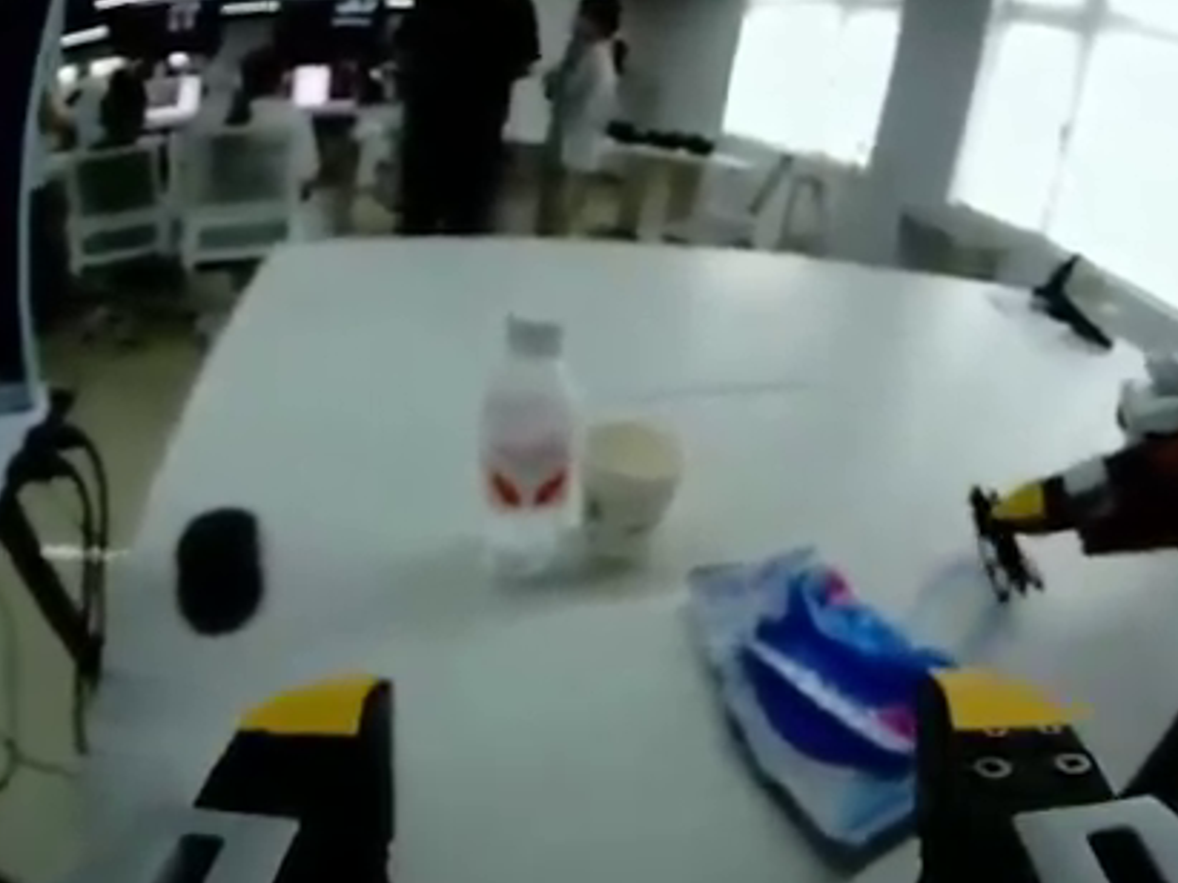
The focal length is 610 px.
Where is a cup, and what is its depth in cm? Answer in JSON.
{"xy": [631, 457], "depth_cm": 39.6}
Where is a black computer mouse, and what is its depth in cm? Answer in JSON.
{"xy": [219, 549], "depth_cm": 31.1}
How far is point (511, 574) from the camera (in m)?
0.388
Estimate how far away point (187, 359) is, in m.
1.851
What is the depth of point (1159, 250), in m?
1.768
